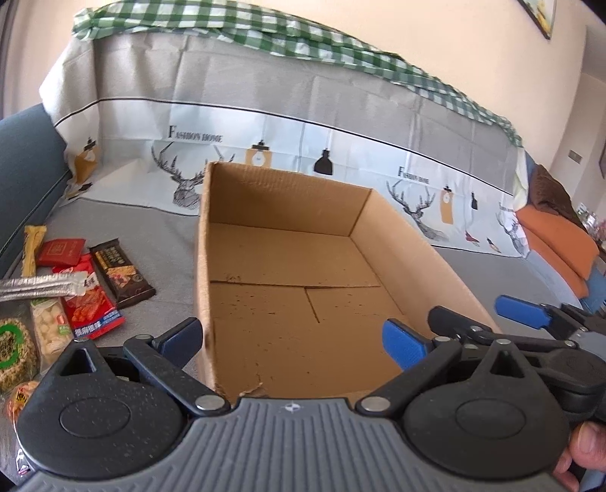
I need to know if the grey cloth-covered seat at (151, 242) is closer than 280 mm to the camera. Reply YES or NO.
NO
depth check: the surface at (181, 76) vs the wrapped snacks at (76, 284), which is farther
The surface at (181, 76)
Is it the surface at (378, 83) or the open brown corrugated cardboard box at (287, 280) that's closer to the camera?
The open brown corrugated cardboard box at (287, 280)
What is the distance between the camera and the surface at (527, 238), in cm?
88.9 cm
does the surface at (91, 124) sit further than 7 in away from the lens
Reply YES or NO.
YES
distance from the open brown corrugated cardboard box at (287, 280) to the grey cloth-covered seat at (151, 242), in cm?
21.5 cm
